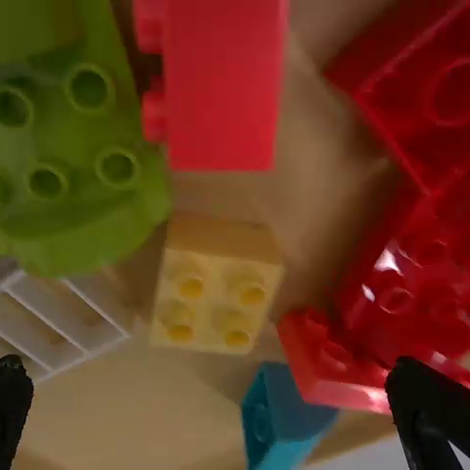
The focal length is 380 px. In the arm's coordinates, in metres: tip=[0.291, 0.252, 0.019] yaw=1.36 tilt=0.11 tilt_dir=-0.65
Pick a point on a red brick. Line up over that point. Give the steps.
Red brick: pixel (221, 88)
Where the gripper would land: (208, 326)
Error right in the picture ≈ 0.003 m
Error up in the picture ≈ 0.066 m
Picture right, in the arm's axes = (cos(yaw), sin(yaw)) = (cos(1.36), sin(1.36)) = (0.209, 0.978)
Picture up, in the arm's axes = (-sin(yaw), cos(yaw)) = (-0.978, 0.209)
Move = error right × picture right + error up × picture up = 0.003 × (0.209, 0.978) + 0.066 × (-0.978, 0.209) = (-0.064, 0.017) m
New position = tip + move = (0.291, 0.252) + (-0.064, 0.017) = (0.227, 0.269) m
Distance to move = √((-0.064)² + 0.017²) = 0.066 m
Already lined up (within 0.02 m)? 0.066 ≥ 0.02, so no
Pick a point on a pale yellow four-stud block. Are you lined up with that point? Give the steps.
Pale yellow four-stud block: pixel (217, 283)
Where the gripper would land: (208, 326)
Error right in the picture ≈ 0.003 m
Error up in the picture ≈ 0.014 m
Picture right, in the arm's axes = (cos(yaw), sin(yaw)) = (cos(1.36), sin(1.36)) = (0.209, 0.978)
Picture up, in the arm's axes = (-sin(yaw), cos(yaw)) = (-0.978, 0.209)
Move = error right × picture right + error up × picture up = 0.003 × (0.209, 0.978) + 0.014 × (-0.978, 0.209) = (-0.013, 0.006) m
New position = tip + move = (0.291, 0.252) + (-0.013, 0.006) = (0.278, 0.258) m
Distance to move = √((-0.013)² + 0.006²) = 0.014 m
Lined up (within 0.02 m)? 0.014 < 0.02, so yes
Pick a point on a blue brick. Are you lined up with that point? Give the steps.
Blue brick: pixel (278, 427)
Where the gripper would land: (208, 326)
Error right in the picture ≈ 0.026 m
Error up in the picture ≈ -0.048 m
Picture right, in the arm's axes = (cos(yaw), sin(yaw)) = (cos(1.36), sin(1.36)) = (0.209, 0.978)
Picture up, in the arm's axes = (-sin(yaw), cos(yaw)) = (-0.978, 0.209)
Move = error right × picture right + error up × picture up = 0.026 × (0.209, 0.978) + (-0.048) × (-0.978, 0.209) = (0.052, 0.015) m
New position = tip + move = (0.291, 0.252) + (0.052, 0.015) = (0.343, 0.267) m
Distance to move = √(0.052² + 0.015²) = 0.054 m
Lined up (within 0.02 m)? 0.054 ≥ 0.02, so no
